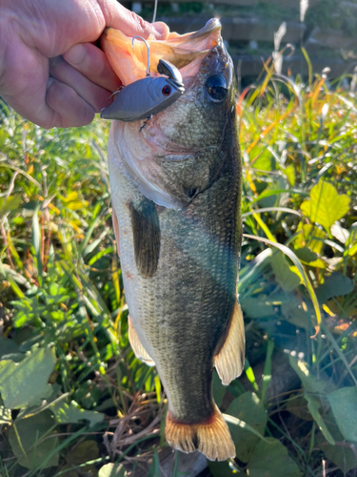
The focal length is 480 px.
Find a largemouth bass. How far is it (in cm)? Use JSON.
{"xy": [182, 230], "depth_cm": 38.1}
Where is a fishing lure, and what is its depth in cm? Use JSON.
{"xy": [147, 93], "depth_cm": 32.9}
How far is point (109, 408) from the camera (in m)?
0.49
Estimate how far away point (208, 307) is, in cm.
39.5
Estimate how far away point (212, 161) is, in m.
0.38
